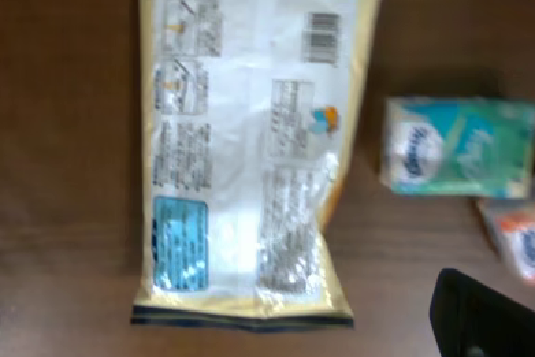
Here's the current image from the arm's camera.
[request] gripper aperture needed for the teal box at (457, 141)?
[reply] roughly 51 millimetres
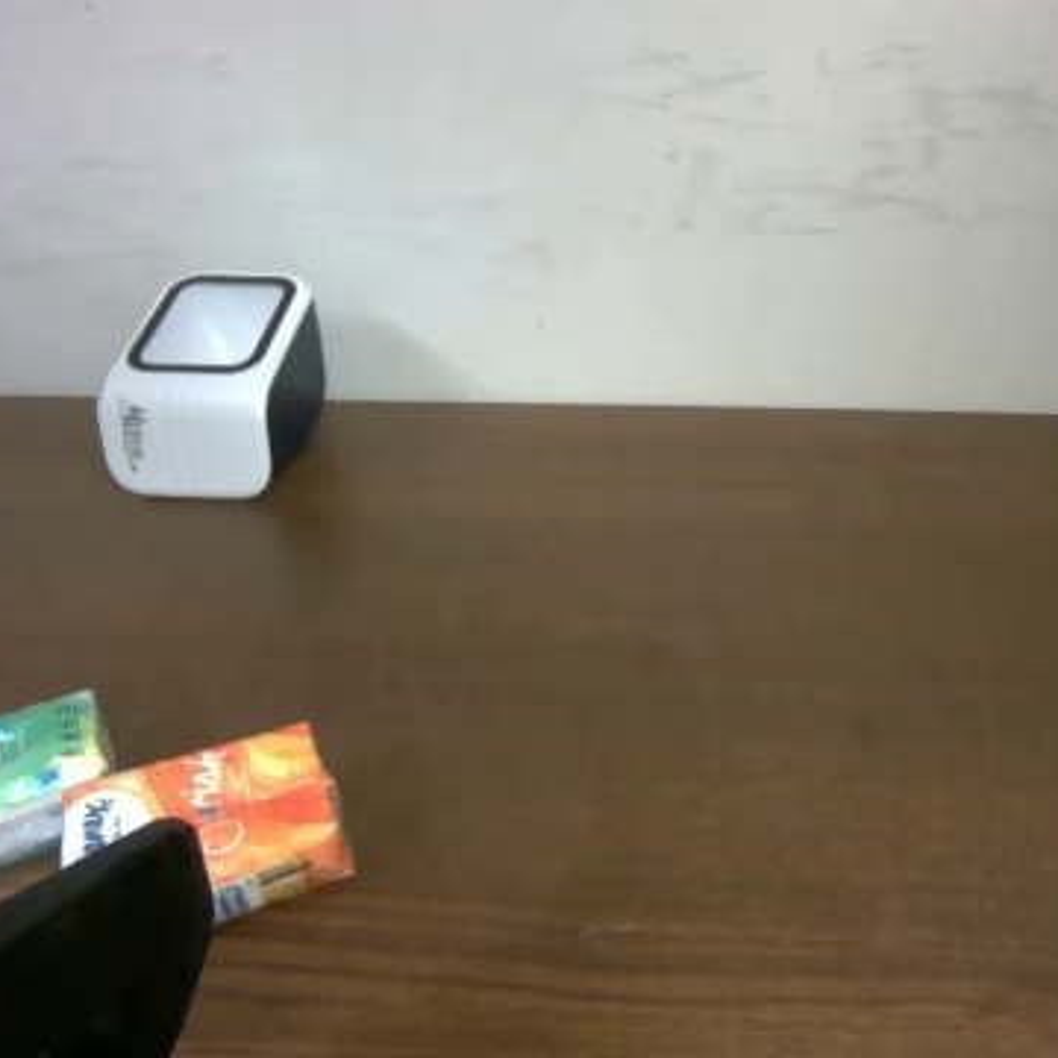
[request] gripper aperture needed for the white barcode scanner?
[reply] roughly 120 millimetres
